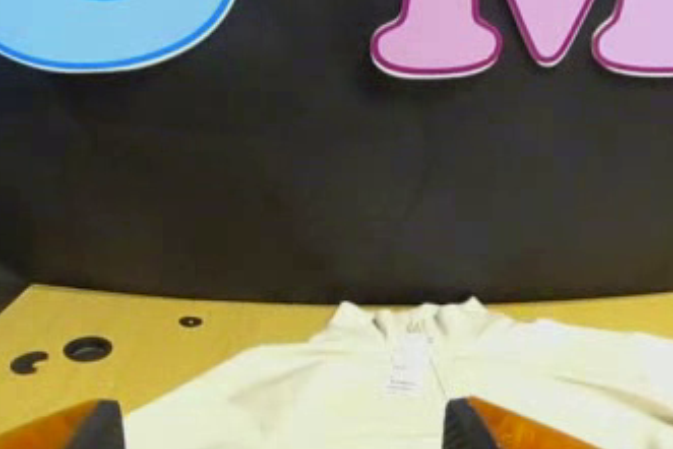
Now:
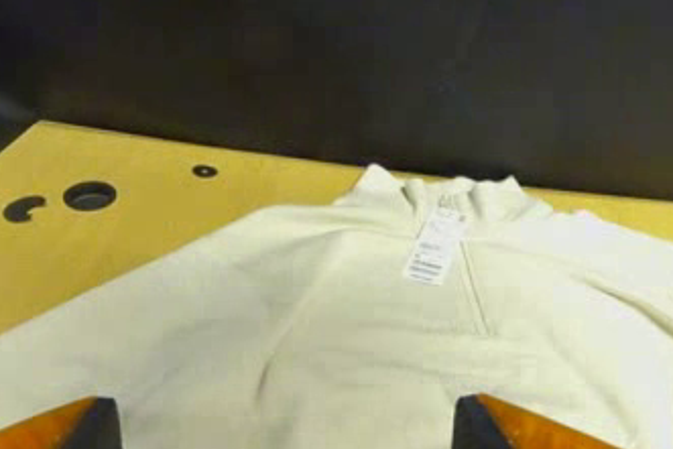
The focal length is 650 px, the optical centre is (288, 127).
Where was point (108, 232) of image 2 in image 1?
[109, 379]
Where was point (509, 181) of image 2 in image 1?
[470, 302]
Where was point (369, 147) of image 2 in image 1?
[338, 287]
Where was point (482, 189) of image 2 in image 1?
[447, 312]
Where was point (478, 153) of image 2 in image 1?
[439, 279]
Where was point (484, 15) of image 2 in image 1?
[424, 157]
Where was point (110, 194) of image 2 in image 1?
[107, 346]
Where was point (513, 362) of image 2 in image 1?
out of view
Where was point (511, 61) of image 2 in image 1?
[454, 194]
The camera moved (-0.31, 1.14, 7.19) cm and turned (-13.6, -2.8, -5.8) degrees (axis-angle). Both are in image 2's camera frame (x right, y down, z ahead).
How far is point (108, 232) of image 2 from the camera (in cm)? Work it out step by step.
Match in image 1: (109, 379)
Lens distortion: too large to triangulate
Depth by eye ≈ 56.4 cm
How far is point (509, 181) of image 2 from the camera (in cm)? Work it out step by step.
Match in image 1: (470, 302)
Lens distortion: too large to triangulate
Depth by eye ≈ 64.4 cm
